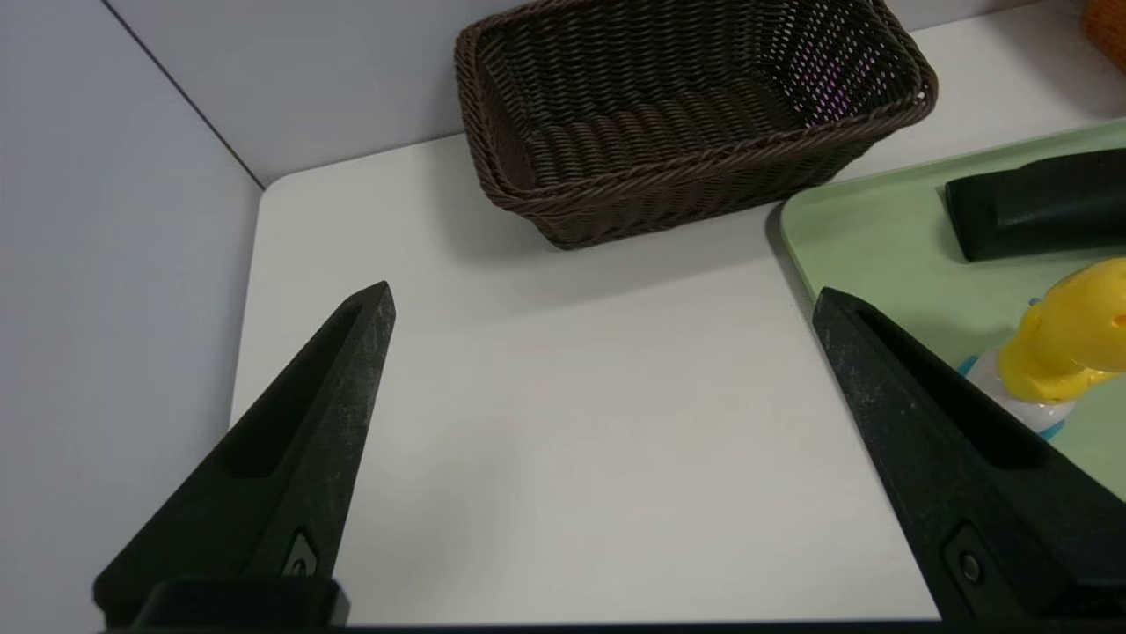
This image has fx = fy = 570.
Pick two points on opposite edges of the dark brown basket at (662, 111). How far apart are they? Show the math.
Physical size ≈ 30.1 cm
Opposite edges: (469, 144), (915, 45)
Size in pixels = √((915 - 469)² + (144 - 45)²) = 457 px
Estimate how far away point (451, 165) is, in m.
0.519
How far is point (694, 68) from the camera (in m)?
0.486
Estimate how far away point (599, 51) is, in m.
0.463
